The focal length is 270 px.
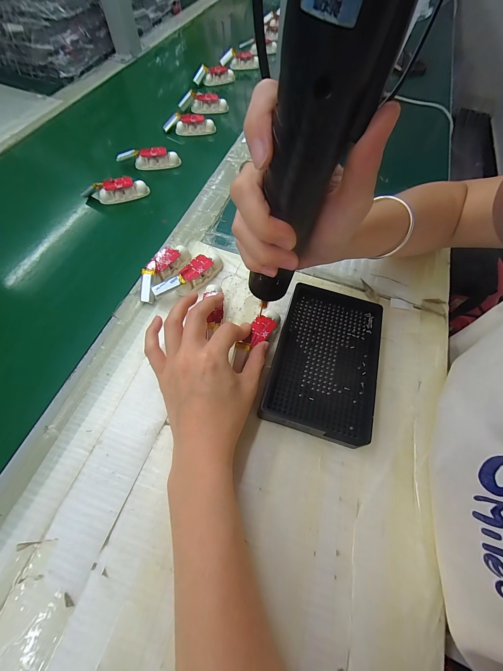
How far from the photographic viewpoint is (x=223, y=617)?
0.15 m

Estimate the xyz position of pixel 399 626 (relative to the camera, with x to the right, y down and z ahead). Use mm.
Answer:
(101, 199, 183)

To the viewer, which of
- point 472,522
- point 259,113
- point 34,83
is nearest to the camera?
point 259,113

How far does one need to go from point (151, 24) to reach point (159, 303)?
818mm

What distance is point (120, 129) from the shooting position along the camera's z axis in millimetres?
667

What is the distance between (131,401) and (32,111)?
1.824 ft

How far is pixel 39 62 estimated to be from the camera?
1.581 ft

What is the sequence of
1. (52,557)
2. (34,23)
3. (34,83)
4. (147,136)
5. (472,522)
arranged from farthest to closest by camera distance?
(147,136) → (34,83) → (34,23) → (52,557) → (472,522)

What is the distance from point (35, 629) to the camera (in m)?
0.17

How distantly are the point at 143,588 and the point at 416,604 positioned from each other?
19.1 cm

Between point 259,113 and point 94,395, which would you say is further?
point 94,395

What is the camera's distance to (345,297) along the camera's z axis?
0.27 meters

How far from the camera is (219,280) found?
0.31m

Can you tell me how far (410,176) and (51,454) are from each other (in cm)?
74.3

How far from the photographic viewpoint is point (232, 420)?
195 millimetres

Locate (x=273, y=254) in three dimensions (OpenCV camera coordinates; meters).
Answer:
(0.013, -0.050, 0.164)

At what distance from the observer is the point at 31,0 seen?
0.42m

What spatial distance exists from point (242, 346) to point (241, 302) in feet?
0.21

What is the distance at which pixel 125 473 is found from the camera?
212 mm

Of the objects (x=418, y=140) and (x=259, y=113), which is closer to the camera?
(x=259, y=113)

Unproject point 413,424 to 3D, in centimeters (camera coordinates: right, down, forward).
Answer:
(14.9, 8.2, 24.6)

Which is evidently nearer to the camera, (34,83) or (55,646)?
(55,646)

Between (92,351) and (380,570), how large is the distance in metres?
0.30
